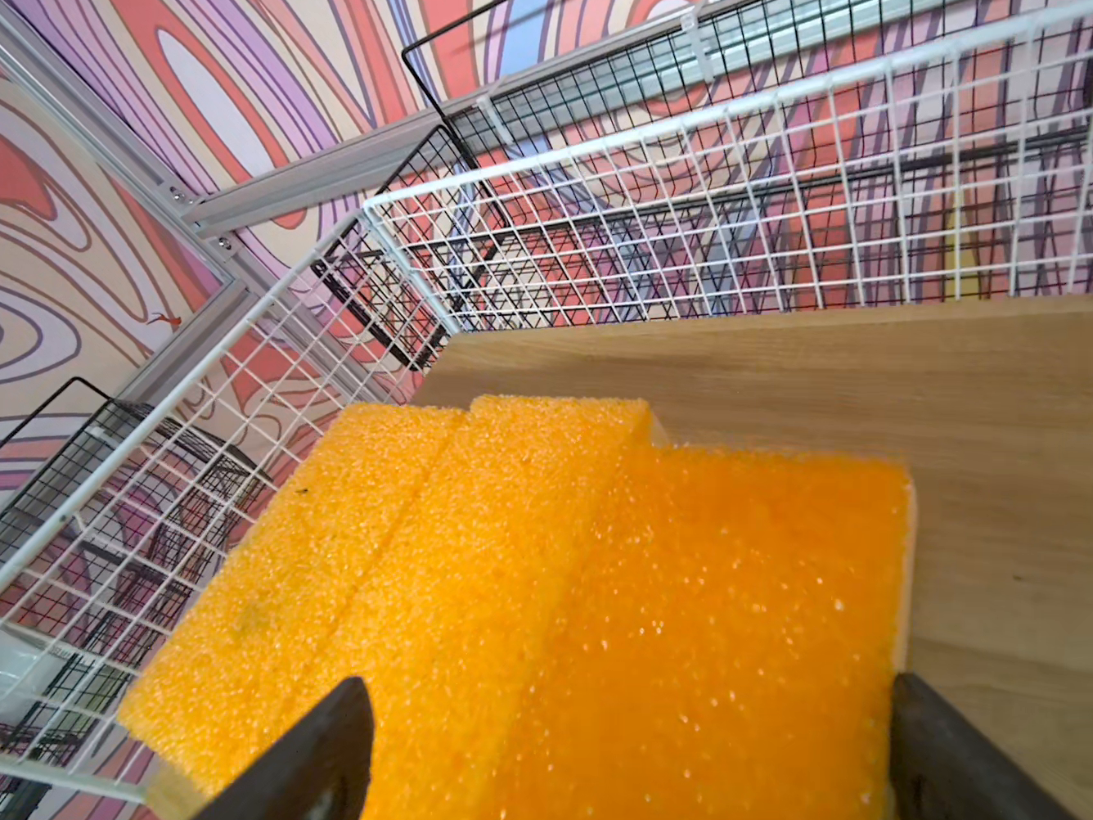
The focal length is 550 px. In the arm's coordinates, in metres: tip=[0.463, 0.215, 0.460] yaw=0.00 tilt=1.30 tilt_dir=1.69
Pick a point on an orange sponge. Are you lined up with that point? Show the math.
Orange sponge: pixel (212, 702)
Spot straight below the gripper: (649, 726)
Gap right in the image ≈ -0.129 m
Gap up in the image ≈ 0.020 m
Image right, in the arm's axes = (cos(yaw), sin(yaw)) = (cos(0.00), sin(0.00)) = (1.000, 0.000)
Image up, in the arm's axes = (-sin(yaw), cos(yaw)) = (0.000, 1.000)
Move = gap right × image right + gap up × image up = -0.129 × (1.000, 0.000) + 0.020 × (0.000, 1.000) = (-0.129, 0.020) m
New position = tip + move = (0.463, 0.215) + (-0.129, 0.020) = (0.334, 0.235) m
Length of the move = √((-0.129)² + 0.020²) = 0.131 m
Lined up (within 0.02 m)? 0.131 ≥ 0.02, so no
